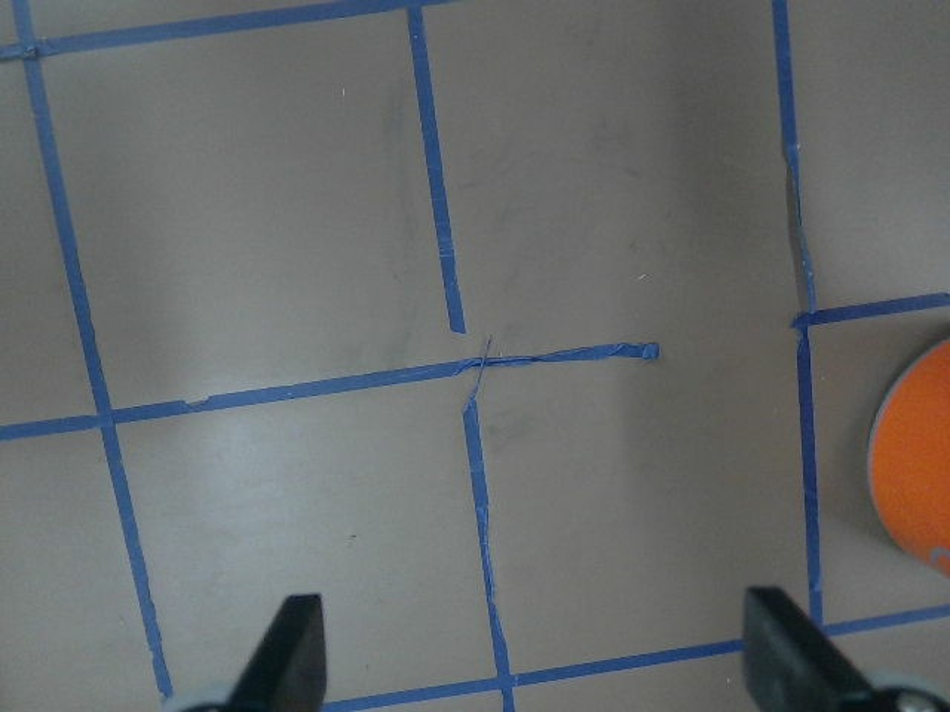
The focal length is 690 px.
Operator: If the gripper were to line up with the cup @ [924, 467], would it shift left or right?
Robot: right
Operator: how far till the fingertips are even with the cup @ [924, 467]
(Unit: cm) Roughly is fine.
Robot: approximately 27 cm
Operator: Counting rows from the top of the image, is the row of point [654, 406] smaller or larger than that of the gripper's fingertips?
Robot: smaller
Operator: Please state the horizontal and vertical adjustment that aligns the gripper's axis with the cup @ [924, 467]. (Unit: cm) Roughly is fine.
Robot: right: 26 cm, down: 4 cm
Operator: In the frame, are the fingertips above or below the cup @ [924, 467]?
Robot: below
